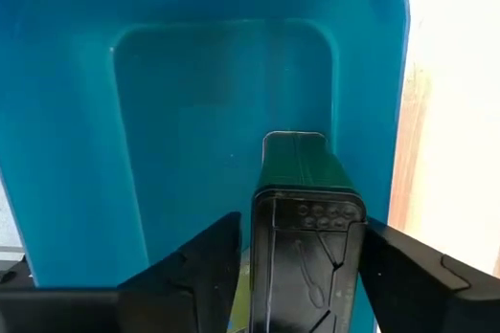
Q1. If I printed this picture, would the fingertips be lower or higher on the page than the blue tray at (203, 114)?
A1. lower

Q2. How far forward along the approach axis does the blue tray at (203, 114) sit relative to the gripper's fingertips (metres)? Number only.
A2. 0.062

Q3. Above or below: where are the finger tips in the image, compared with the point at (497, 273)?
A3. above

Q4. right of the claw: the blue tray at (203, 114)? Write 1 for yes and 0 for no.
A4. 0

